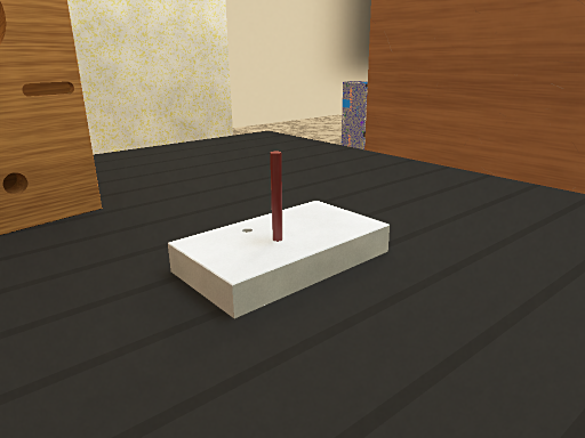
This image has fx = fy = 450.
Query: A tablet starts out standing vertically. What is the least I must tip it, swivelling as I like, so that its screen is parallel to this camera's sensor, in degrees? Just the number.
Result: 20
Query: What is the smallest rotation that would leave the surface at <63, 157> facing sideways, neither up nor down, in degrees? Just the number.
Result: 0
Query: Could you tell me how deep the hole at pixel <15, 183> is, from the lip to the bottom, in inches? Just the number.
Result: 0.8
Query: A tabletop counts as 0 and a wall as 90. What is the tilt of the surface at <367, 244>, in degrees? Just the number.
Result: 90
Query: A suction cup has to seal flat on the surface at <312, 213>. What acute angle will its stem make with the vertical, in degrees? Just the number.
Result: 0
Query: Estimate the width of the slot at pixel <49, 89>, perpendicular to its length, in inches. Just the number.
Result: 0.3
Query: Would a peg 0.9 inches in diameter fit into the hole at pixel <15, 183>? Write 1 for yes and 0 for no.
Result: 0
